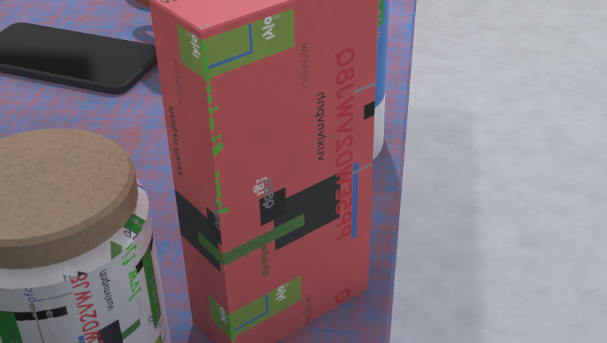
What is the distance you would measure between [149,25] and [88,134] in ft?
1.217

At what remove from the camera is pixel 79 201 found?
0.331 metres

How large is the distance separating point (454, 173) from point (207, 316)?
1.605m

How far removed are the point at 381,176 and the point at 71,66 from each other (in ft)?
0.880

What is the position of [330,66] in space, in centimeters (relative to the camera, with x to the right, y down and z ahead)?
(1.1, -4.4, 35.5)

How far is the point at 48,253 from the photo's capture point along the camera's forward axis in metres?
0.317

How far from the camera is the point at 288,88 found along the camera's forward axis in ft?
1.135

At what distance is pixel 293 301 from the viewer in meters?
0.416

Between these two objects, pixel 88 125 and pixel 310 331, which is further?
pixel 88 125

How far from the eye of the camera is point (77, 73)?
63.8 cm

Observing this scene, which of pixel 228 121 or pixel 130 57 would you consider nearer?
pixel 228 121

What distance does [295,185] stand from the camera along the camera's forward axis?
376 millimetres

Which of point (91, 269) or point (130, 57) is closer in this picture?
point (91, 269)

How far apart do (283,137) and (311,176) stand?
31mm

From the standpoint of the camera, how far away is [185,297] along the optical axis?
45.1 centimetres

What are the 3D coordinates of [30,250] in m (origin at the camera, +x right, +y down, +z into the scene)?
(-0.102, 0.030, 0.314)

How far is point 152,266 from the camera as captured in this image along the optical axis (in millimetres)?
366
